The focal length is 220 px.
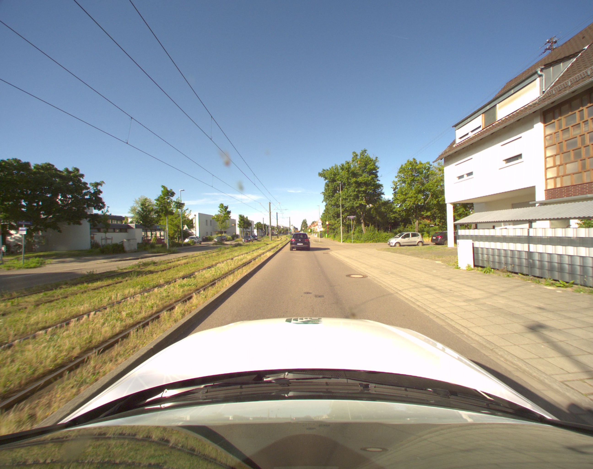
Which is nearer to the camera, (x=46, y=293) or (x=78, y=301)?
(x=78, y=301)

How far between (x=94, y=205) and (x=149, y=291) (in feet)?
92.0

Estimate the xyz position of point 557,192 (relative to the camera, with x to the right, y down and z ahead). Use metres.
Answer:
(11.67, -1.80, 10.08)

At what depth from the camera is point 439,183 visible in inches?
1111

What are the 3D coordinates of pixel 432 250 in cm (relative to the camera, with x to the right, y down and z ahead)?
(859, 109, 1449)

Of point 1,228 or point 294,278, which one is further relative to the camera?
point 1,228

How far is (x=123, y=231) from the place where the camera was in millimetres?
37021

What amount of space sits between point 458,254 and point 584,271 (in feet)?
10.4

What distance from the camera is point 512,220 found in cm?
621

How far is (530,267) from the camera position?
228 inches

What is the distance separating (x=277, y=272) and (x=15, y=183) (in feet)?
84.0

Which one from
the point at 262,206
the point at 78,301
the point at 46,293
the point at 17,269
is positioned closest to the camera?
the point at 78,301

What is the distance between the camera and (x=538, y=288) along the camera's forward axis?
16.5 feet

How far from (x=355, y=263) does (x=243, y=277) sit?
622 centimetres

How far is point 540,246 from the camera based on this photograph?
553 cm

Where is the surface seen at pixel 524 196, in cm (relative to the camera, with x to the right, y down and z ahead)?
(1437, -234, 1425)

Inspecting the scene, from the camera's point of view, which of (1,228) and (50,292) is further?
(1,228)

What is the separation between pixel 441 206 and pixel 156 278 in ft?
112

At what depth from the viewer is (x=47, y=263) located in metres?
16.1

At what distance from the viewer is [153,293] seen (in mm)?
5887

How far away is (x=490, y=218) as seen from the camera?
6.95 metres

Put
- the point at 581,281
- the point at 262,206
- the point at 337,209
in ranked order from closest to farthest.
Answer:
the point at 581,281 < the point at 337,209 < the point at 262,206

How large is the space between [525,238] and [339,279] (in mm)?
5138
